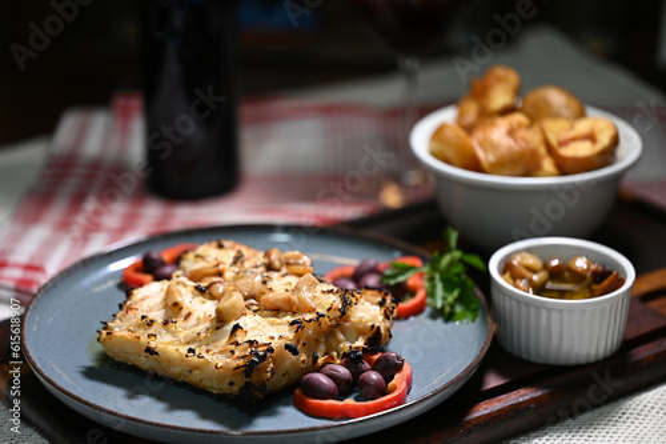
**Question:** Of the white bowl of roasted potato @ (522, 160) and the plate rim, which sits deeper in the scene?
**Answer:** The white bowl of roasted potato is the more distant one.

**Question:** what depth is the green parsley sprig at
**Answer:** Roughly 85.2 centimetres from the viewpoint.

**Question:** Compute the norm of the vector from the white bowl of roasted potato @ (522, 160) to the green parsley sprig @ (445, 279).
**Answer:** It comes to 10.5 centimetres.

**Question:** The small white ramekin @ (556, 315) to the plate rim @ (249, 435), how far?
**Answer:** Around 20.0 centimetres.

**Question:** the small white ramekin vs the point at (197, 23), which is further away
**Answer:** The point at (197, 23) is more distant.

